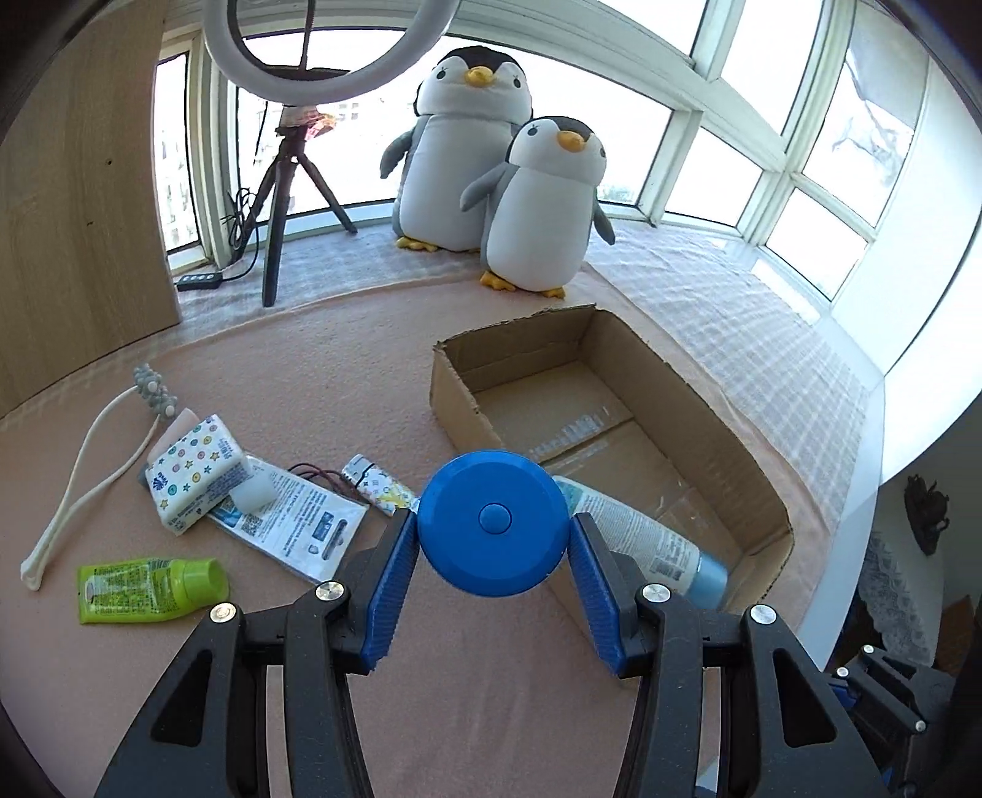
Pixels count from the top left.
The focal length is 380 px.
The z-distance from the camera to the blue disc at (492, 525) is 11.3 cm.
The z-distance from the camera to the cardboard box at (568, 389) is 33.0 cm.
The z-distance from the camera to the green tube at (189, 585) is 14.8 cm.
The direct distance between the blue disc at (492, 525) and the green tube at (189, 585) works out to 18.8 cm.
